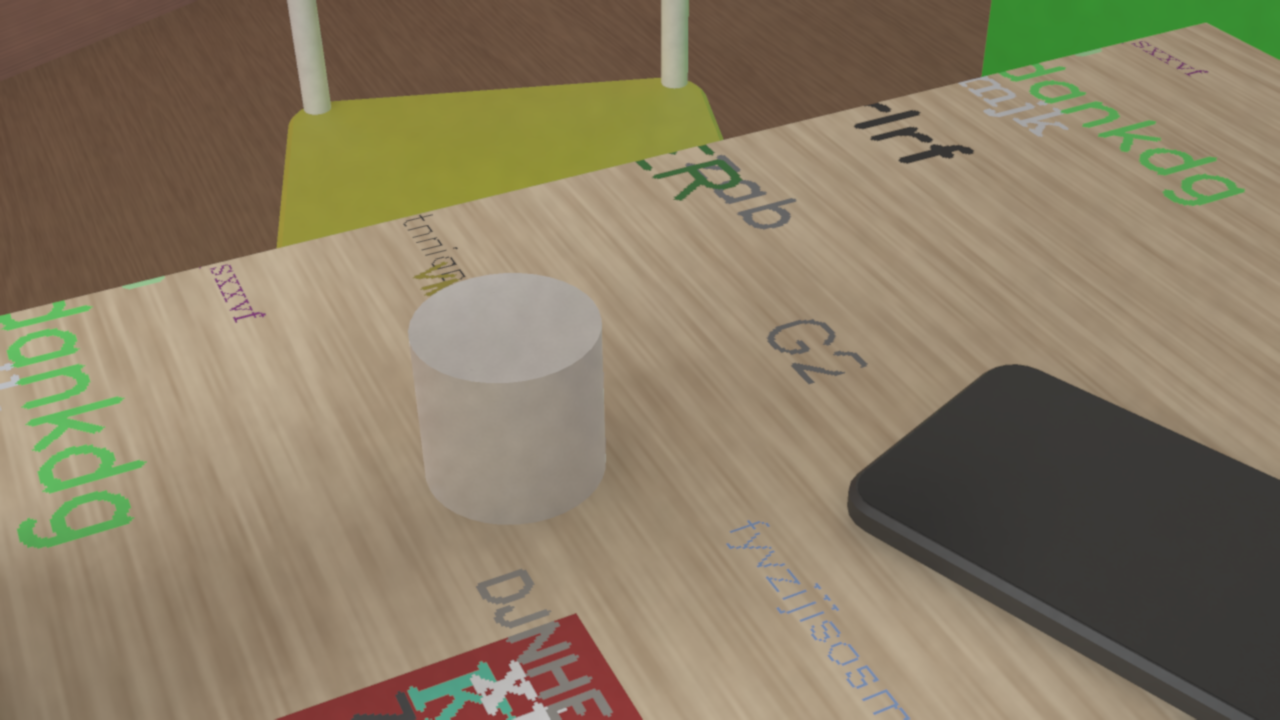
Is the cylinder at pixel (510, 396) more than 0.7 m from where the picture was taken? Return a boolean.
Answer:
false
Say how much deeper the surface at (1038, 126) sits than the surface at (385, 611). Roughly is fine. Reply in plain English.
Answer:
It's 0.18 m farther away.
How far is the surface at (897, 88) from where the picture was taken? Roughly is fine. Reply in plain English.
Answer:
Roughly 2.65 m from the viewpoint.
